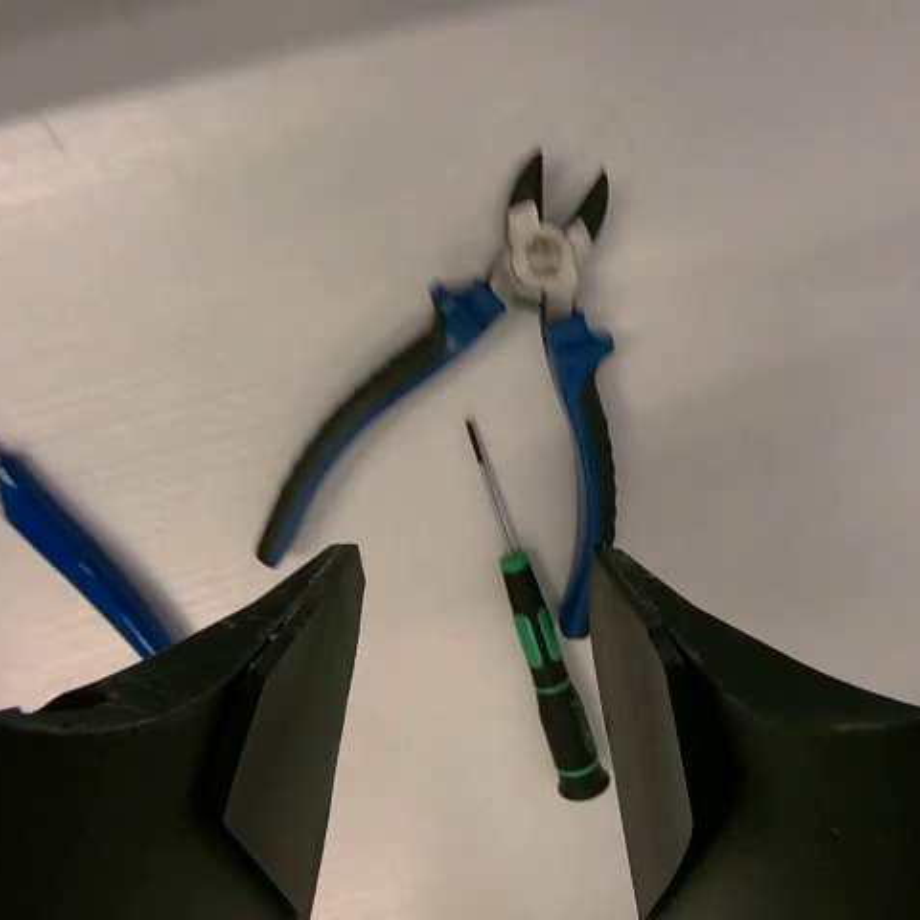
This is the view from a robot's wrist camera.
How far forward until the jaws are level with the thin green-handled screwdriver? [cm]
About 0.9 centimeters
how far do I still have to push forward to be even with the blue-handled pliers at pixel column 535, row 276
[cm]
About 9.7 centimeters
So if I just push forward from here, do I pass within 4 centimeters of the blue-handled pliers at pixel column 535, row 276?
Yes
how far is the thin green-handled screwdriver off the gripper centerline, left or right? [cm]
Right: 3.9 centimeters
